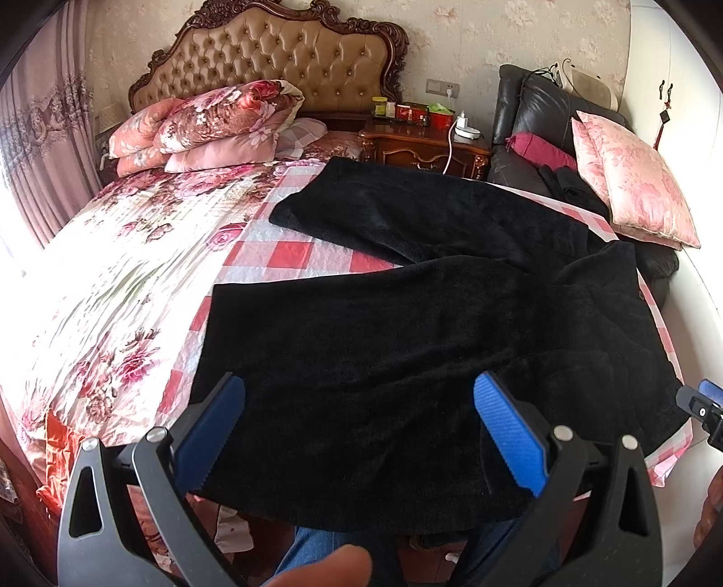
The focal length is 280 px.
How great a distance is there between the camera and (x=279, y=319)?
0.272m

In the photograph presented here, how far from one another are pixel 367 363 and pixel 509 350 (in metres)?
0.140

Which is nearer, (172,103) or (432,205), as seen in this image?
(432,205)

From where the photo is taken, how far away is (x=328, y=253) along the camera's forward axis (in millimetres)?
365

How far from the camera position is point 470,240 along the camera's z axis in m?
0.362

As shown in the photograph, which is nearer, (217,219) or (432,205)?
(432,205)

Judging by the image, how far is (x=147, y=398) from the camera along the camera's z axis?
426mm

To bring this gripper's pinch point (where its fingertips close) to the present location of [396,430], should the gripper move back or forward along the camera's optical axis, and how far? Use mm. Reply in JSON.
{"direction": "forward", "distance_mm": 62}

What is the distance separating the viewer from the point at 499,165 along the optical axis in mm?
888

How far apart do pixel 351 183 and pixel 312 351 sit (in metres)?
0.335

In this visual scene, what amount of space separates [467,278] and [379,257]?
0.116 m

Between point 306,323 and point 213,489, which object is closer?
point 213,489

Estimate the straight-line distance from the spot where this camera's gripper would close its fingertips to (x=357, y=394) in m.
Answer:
0.096

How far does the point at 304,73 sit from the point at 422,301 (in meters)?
1.618

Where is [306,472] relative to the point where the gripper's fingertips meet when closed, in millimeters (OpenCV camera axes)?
(-39, 91, 38)

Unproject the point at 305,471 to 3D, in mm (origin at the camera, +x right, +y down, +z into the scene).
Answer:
(-39, 126, 169)

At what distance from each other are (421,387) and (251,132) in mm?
1266

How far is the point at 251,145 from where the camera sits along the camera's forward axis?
104.4 centimetres

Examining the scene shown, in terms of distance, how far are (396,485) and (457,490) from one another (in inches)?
1.81

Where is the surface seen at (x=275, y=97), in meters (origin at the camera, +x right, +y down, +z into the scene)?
(-0.399, -0.941, 1.011)

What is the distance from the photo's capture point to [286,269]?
0.346 m

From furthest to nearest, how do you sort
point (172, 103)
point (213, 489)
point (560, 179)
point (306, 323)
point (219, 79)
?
1. point (219, 79)
2. point (172, 103)
3. point (560, 179)
4. point (306, 323)
5. point (213, 489)

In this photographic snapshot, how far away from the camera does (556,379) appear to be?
215 mm

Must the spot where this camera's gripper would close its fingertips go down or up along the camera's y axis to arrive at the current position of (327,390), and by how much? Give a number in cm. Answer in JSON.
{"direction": "down", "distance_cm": 4.2}

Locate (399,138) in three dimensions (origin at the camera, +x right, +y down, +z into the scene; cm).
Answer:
(17.0, -68.8, 104.9)

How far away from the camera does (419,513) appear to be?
0.146m

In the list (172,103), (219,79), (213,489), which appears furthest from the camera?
(219,79)
